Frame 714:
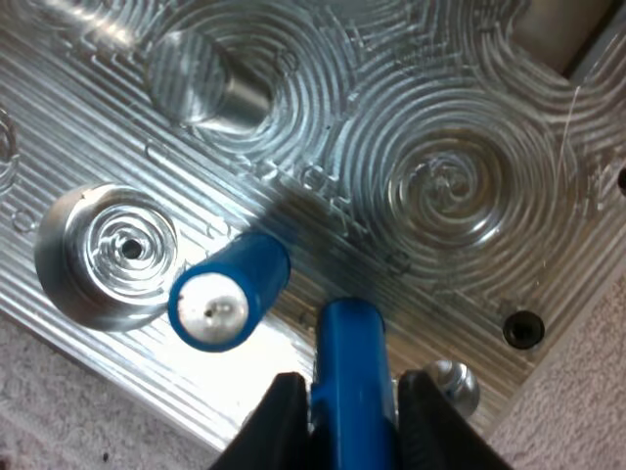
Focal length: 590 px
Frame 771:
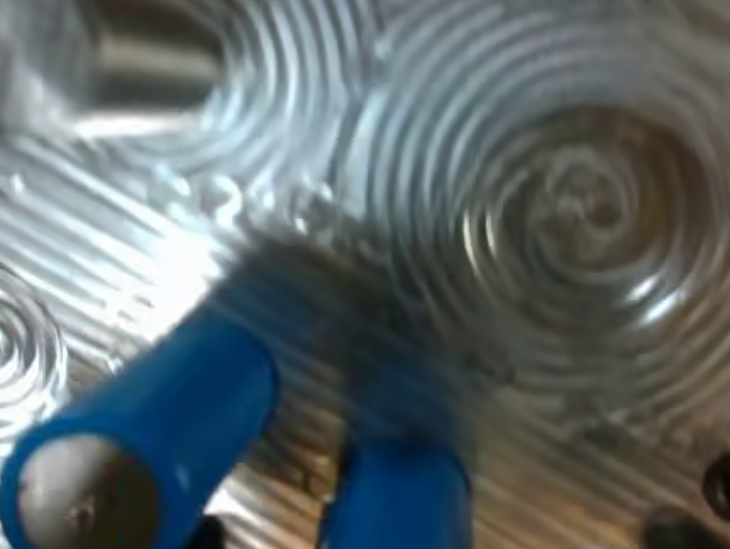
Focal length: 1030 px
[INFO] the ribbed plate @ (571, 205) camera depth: 0.134 m
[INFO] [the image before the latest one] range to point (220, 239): 0.159 m
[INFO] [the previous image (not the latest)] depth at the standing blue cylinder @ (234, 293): 0.113 m
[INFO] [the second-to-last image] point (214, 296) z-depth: 0.114 m
